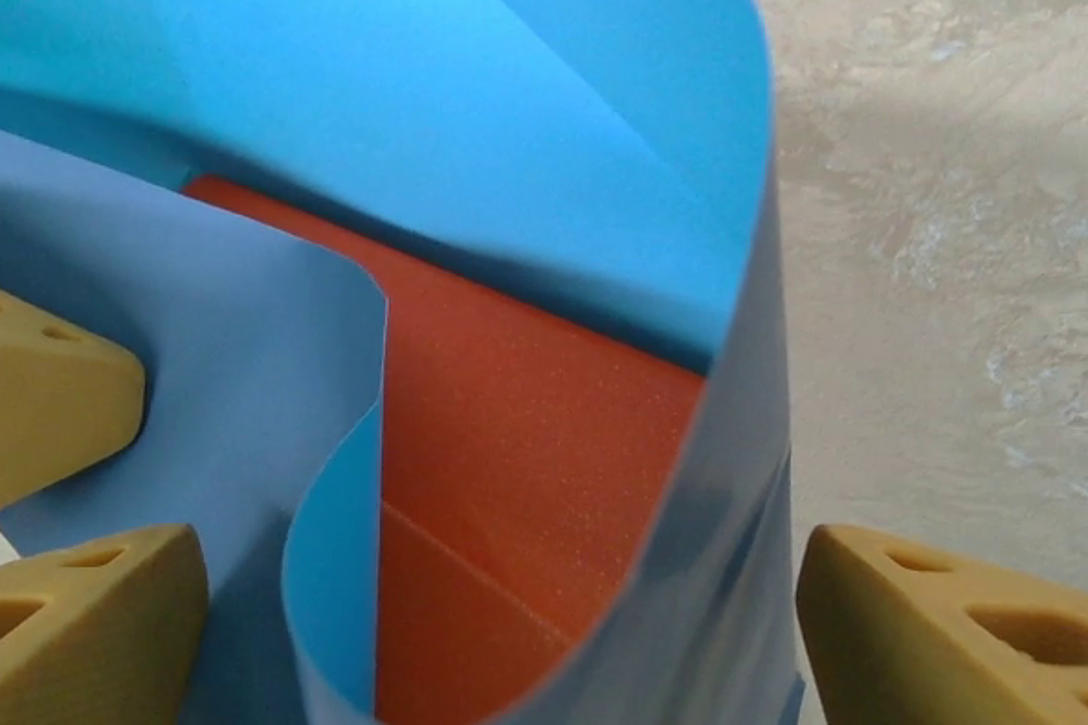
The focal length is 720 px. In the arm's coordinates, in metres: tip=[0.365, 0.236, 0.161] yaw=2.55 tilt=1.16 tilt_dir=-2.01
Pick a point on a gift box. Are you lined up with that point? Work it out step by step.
Gift box: pixel (520, 432)
Spot straight below the gripper: (501, 559)
Error right in the image ≈ 0.004 m
Error up in the image ≈ 0.016 m
Image right, in the arm's axes = (cos(yaw), sin(yaw)) = (cos(2.55), sin(2.55)) = (-0.830, 0.558)
Image up, in the arm's axes = (-sin(yaw), cos(yaw)) = (-0.558, -0.830)
Move = error right × image right + error up × image up = 0.004 × (-0.830, 0.558) + 0.016 × (-0.558, -0.830) = (-0.012, -0.011) m
Target = tip + move = (0.365, 0.236) + (-0.012, -0.011) = (0.353, 0.225) m
Distance to move = √((-0.012)² + (-0.011)²) = 0.016 m
Lined up (within 0.02 m)? 0.016 < 0.02, so yes
